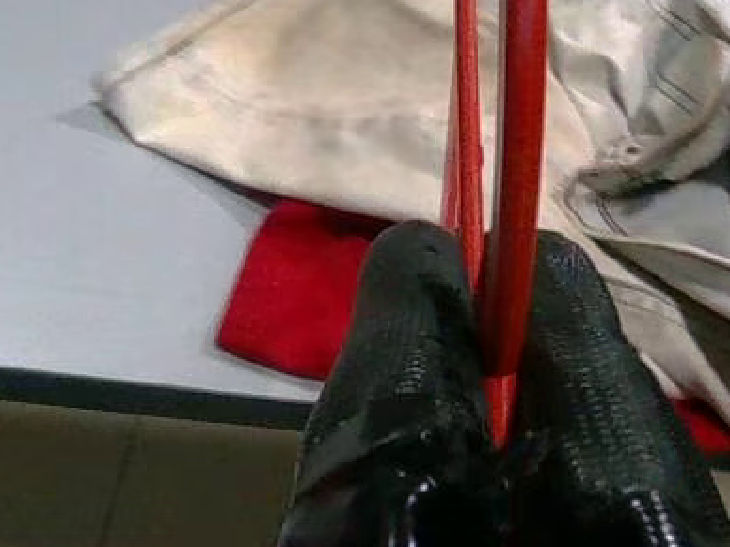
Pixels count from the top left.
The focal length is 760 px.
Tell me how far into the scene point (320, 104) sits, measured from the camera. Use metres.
The distance from the camera to point (320, 104) is 0.392 metres.
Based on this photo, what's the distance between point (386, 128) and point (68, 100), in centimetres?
The distance of point (386, 128) from point (68, 100) is about 15.0 centimetres.
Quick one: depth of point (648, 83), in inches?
Point (648, 83) appears at a camera distance of 14.9 inches.
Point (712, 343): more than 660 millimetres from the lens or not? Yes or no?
no
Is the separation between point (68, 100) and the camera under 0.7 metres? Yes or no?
yes
